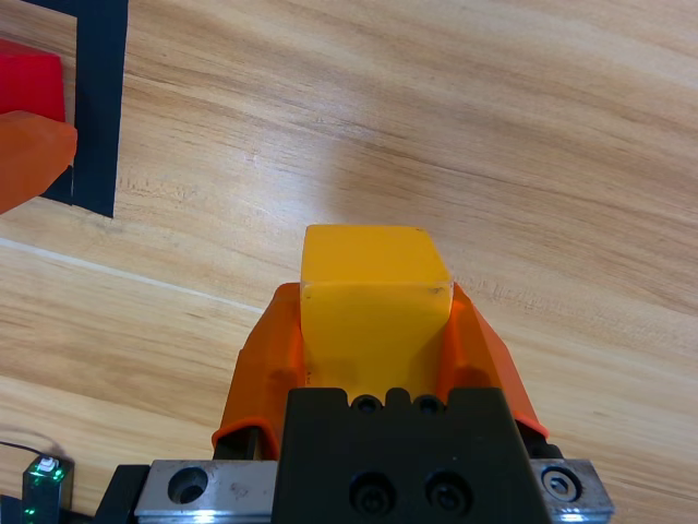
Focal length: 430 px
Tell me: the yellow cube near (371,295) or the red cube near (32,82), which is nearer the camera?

The yellow cube.

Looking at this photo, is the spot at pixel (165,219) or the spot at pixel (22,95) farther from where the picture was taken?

The spot at pixel (165,219).

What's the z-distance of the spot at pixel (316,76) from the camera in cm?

17.7 centimetres.

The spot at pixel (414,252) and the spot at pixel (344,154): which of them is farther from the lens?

The spot at pixel (344,154).

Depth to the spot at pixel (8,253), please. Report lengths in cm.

21.7 centimetres.

